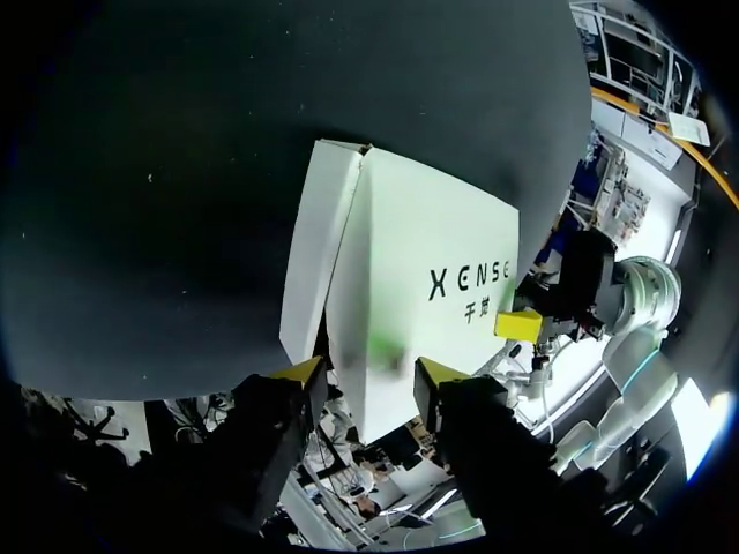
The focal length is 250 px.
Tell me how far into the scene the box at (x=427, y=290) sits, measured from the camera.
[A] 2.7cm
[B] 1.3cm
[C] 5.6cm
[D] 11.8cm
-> D
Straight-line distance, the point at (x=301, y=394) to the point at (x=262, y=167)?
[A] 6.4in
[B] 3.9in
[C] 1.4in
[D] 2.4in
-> B
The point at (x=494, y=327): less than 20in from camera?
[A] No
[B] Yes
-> B
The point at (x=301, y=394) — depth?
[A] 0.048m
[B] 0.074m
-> B
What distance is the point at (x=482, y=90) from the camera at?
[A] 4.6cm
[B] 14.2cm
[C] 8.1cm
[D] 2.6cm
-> B
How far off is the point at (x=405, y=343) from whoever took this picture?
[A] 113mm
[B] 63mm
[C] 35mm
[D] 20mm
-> A
